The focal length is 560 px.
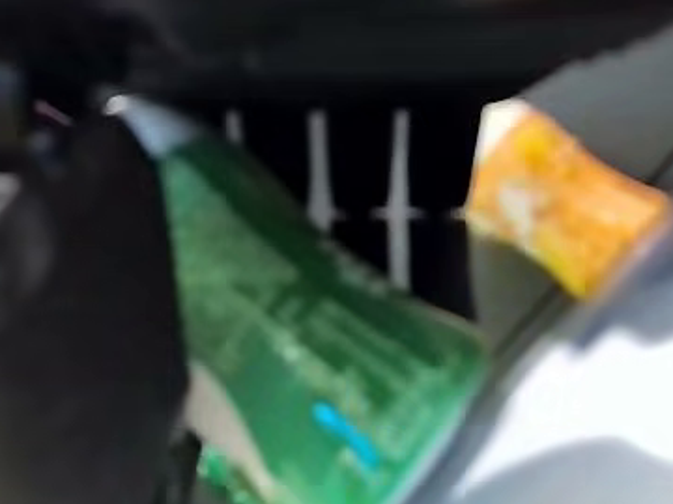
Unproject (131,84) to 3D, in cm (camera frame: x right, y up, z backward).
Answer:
(-2.4, 2.0, -6.7)

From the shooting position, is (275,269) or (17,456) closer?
(17,456)

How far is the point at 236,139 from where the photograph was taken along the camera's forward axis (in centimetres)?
10.3

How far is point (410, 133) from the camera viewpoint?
0.101m

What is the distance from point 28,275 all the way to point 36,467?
2.3 centimetres

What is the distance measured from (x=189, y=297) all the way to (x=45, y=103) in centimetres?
3.9

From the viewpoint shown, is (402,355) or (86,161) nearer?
(86,161)

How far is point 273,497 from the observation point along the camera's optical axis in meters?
0.092

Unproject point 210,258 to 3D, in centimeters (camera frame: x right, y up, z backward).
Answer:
(-2.1, -0.1, -9.4)

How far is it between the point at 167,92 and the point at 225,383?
4.7 cm

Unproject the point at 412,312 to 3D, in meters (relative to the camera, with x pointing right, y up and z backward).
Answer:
(0.013, -0.010, -0.097)

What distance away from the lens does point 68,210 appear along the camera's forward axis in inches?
2.38

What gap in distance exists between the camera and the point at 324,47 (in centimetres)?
5.7

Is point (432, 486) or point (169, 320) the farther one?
point (432, 486)

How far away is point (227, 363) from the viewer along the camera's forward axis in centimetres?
9.3

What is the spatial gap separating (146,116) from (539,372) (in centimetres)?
8.2

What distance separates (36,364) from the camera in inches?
2.36

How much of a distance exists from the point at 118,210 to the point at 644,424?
7.8cm

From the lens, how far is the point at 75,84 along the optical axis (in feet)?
0.205

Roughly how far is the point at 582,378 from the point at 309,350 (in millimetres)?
45

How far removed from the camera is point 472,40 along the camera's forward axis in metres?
0.057
